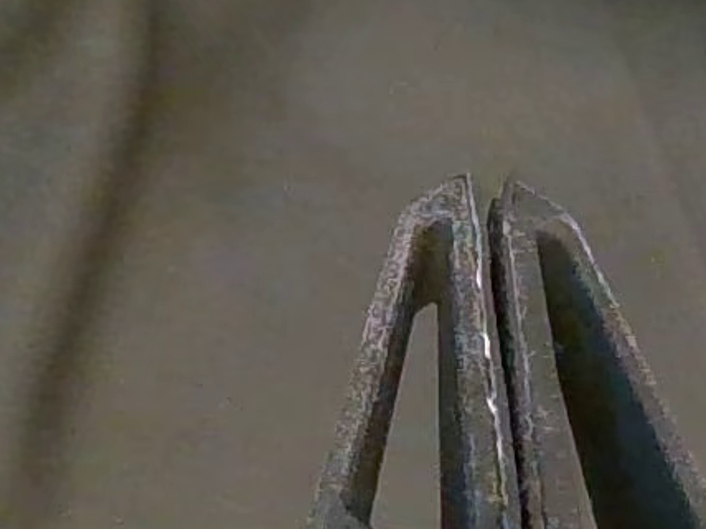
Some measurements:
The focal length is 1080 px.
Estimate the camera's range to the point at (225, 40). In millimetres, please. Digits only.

232

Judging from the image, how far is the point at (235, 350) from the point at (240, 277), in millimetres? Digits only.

15

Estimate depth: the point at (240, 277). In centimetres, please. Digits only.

22.8

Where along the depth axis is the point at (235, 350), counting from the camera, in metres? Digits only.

0.226

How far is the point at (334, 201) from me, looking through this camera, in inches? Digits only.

9.1

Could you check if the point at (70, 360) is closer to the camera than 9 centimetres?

No

